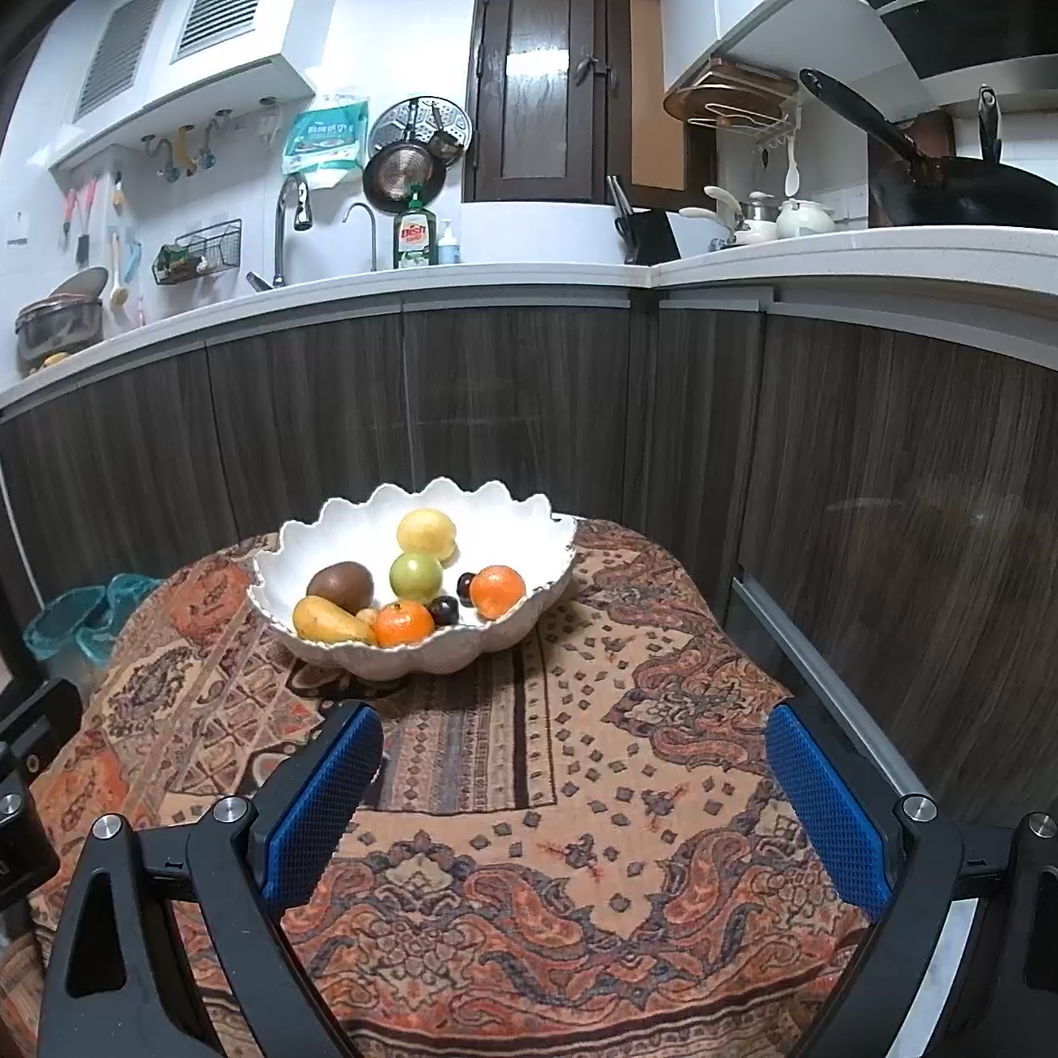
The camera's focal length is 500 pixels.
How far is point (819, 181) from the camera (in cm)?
90.6
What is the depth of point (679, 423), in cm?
75.2
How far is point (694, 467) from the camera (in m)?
0.710
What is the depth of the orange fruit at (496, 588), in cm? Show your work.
Physical span ≈ 4.3 cm
Endpoints: (474, 606), (516, 573)
Span in pixels = sqrt((516 - 474)^2 + (606 - 573)^2) = 53 px
Depth = focal length * physical span / span in pixels = 500 * 4.3 / 53 = 40.6 cm
